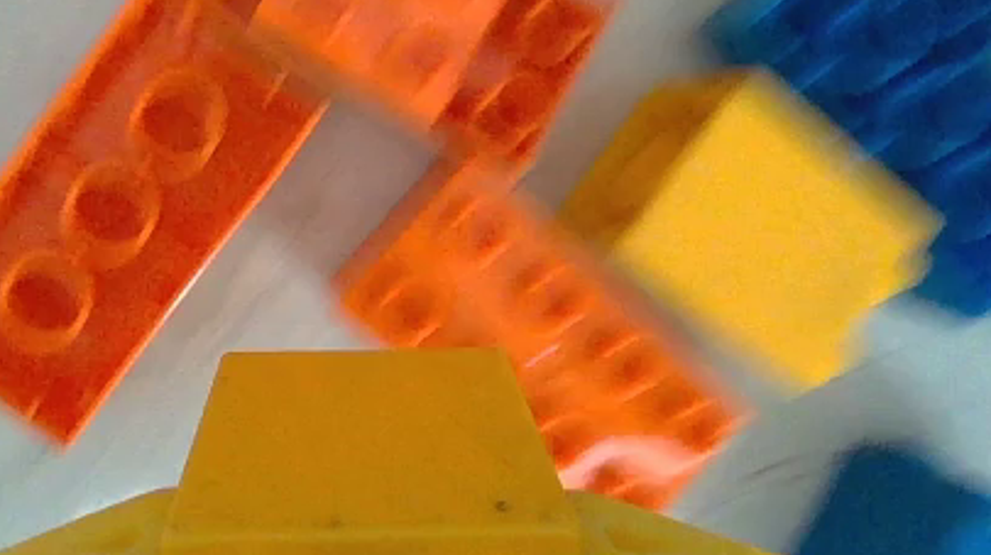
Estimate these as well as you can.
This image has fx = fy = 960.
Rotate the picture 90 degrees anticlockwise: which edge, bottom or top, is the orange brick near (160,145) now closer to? Bottom
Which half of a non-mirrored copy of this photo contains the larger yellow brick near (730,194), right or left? Right
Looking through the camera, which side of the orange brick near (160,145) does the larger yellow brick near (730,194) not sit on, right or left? Left
